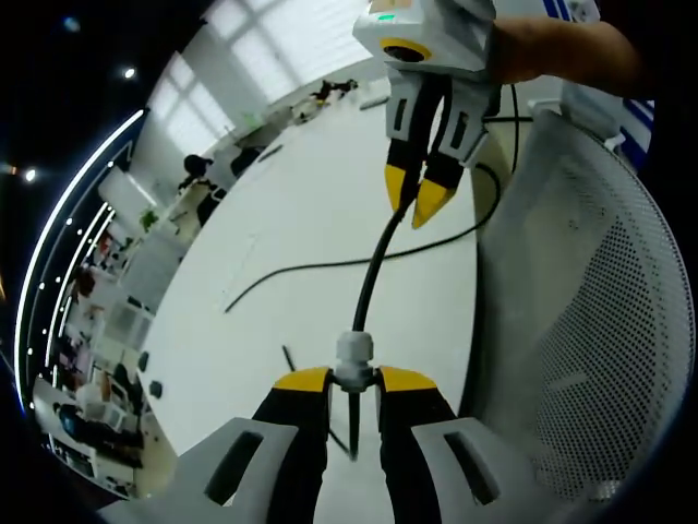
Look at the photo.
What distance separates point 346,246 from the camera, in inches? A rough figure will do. 18 in.
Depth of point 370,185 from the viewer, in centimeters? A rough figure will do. 53 cm.
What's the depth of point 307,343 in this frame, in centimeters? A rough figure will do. 36 cm.
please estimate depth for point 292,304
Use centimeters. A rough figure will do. 42 cm.
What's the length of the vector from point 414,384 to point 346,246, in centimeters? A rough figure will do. 37 cm.
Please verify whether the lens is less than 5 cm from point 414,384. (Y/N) N.
